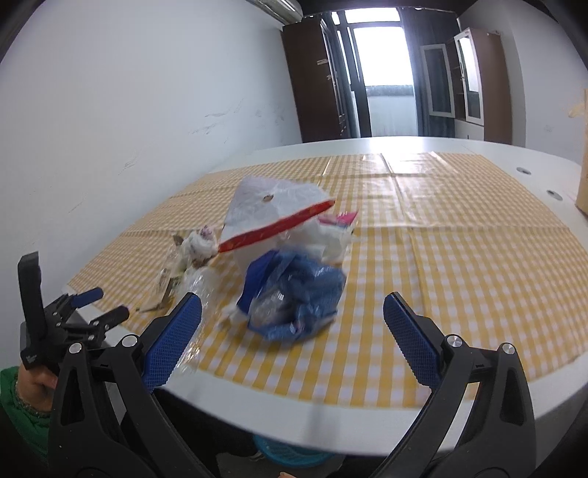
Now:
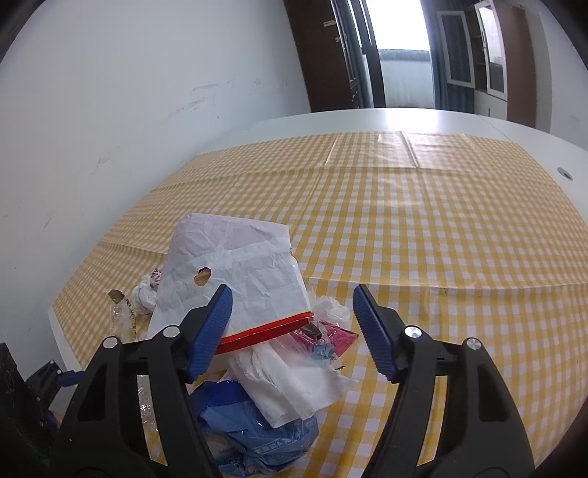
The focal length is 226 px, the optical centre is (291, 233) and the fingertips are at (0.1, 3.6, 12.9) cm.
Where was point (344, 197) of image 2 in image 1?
[338, 191]
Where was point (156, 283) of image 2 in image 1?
[208, 233]
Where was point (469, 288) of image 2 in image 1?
[429, 227]
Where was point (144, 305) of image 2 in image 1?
[197, 248]
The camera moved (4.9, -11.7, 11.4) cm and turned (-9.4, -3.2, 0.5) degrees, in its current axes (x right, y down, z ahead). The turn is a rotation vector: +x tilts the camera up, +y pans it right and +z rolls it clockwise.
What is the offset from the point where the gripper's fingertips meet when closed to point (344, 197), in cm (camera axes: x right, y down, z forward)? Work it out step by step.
Same point in image 1: (338, 191)
Lens distortion: small
With the camera's turn undone = (338, 191) rotated by (9.4, 3.2, -0.5) degrees = (353, 150)
Shift in y = 150 - 197 = -47 px
Pixels from centre = 150 - 233 = -83 px
Depth = (focal length · move down - pixels from centre · move ahead) / shift = (226 · (-11.7) - (-83) · 11.4) / (-47) = (-2644.2 - (-946.2)) / (-47) = -1698 / (-47) = 36.1 cm
Right of the camera ≈ 8.5 cm
Down from the camera ≈ -5.9 cm
From the fingertips = (right, down, depth) - fingertips = (8.5, -5.9, 36.1) - (0.1, 3.6, 12.9) = (8.4, -9.5, 23.2) cm
Would closing now pinch that exact spot? no
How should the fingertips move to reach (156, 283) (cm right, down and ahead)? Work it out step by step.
Same point in image 1: (208, 233)
Lens distortion: too large to triangulate
Depth by eye ≈ 23.4 cm
Right of the camera ≈ -16.5 cm
Down from the camera ≈ 6.1 cm
From the fingertips = (right, down, depth) - fingertips = (-16.5, 6.1, 23.4) - (0.1, 3.6, 12.9) = (-16.6, 2.5, 10.5) cm
Would closing now pinch that exact spot? no
